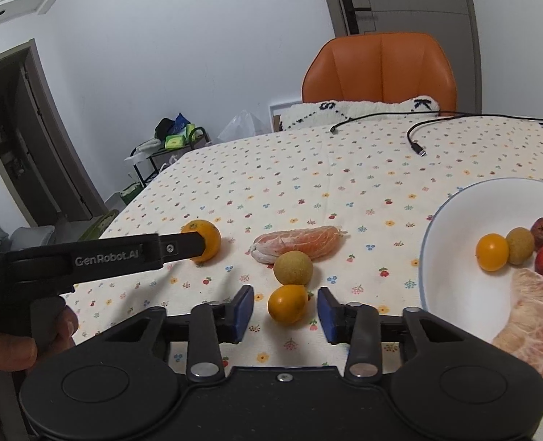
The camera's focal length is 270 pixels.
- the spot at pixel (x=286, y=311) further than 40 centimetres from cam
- no
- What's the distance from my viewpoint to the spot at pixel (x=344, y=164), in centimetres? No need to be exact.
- ~32 centimetres
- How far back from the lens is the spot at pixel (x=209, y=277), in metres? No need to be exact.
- ~0.22 metres
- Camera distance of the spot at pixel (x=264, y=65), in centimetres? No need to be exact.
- ~146 centimetres
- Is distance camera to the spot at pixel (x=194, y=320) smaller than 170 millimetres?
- yes
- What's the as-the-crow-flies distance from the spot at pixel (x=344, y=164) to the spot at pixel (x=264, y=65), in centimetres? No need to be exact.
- ~146 centimetres
